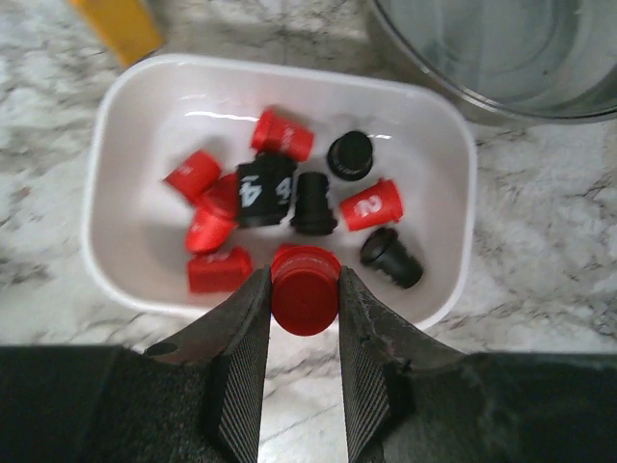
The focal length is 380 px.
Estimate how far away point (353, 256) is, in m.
0.302
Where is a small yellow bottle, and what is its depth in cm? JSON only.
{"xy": [122, 23], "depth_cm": 25.6}
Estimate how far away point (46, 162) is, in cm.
29.3
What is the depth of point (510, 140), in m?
0.320
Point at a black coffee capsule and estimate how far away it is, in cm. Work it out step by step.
Pixel: (384, 253)
Opposite edges: (367, 240), (422, 273)
Size in pixels = √((422 − 367)² + (273 − 240)²) = 64 px
Physical size ≈ 4.9 cm
Distance from the camera = focal length × physical size / size in pixels = 380 × 4.9 / 64 = 29.1 cm
